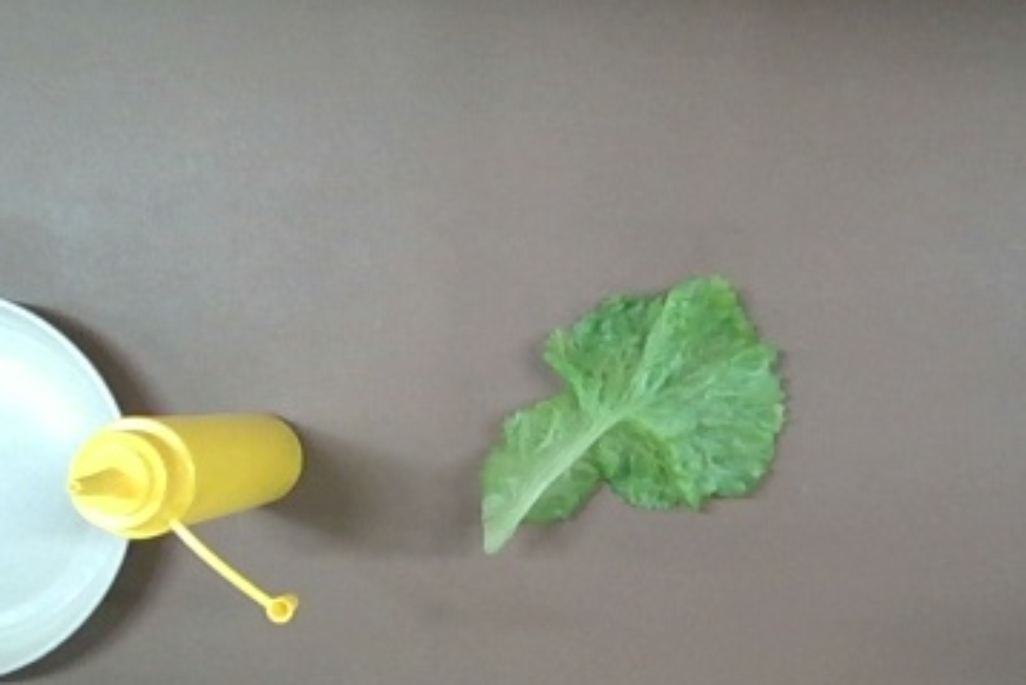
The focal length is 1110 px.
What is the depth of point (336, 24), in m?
0.567
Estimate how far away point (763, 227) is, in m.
0.571
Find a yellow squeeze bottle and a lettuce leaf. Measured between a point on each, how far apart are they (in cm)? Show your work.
Yellow squeeze bottle: pixel (153, 477), depth ~ 42.1 cm
Lettuce leaf: pixel (669, 414), depth ~ 55.3 cm
Gap across the image ~ 19.7 cm
Depth gap = 55.3 - 42.1 = 13.2 cm
Distance = sqrt(gap across the image**2 + depth gap**2) = sqrt(19.7**2 + 13.2**2) = 23.7 cm
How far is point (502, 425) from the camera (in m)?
0.572
